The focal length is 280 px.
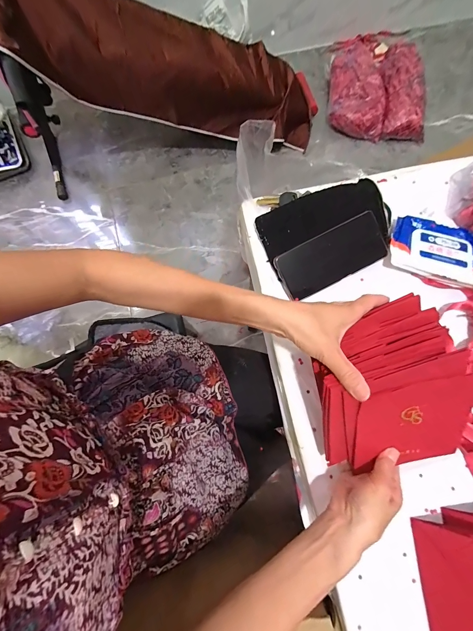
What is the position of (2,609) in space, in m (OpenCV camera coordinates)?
(-0.135, 0.170, 0.159)

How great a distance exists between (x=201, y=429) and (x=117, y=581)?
9.49 inches

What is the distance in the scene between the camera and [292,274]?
1.389 feet

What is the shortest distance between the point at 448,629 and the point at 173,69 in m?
1.582

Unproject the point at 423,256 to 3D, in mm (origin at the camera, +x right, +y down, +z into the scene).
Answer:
(291, -92, 429)

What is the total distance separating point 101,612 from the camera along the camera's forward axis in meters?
0.234

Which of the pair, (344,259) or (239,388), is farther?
(239,388)

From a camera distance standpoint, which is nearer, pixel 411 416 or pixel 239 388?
pixel 411 416

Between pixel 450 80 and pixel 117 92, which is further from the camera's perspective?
pixel 450 80

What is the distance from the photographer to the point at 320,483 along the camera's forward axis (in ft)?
1.250

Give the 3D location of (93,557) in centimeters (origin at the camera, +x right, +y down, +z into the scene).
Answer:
(-11.8, 19.8, 22.6)

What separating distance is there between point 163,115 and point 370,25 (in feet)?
4.096

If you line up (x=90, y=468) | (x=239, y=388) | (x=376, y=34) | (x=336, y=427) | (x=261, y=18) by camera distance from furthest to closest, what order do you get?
1. (x=376, y=34)
2. (x=261, y=18)
3. (x=239, y=388)
4. (x=336, y=427)
5. (x=90, y=468)

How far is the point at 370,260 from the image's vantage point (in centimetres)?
42.6

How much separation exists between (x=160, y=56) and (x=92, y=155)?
0.680 meters

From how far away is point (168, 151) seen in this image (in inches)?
56.98

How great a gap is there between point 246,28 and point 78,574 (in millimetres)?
1786

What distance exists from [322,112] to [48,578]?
197.7 cm

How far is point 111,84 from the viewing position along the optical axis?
1.014m

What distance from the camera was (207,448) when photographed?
0.498 metres

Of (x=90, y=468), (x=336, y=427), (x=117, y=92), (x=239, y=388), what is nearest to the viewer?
(x=90, y=468)

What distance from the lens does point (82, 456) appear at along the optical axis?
10.40 inches

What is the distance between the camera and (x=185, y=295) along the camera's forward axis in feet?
0.979
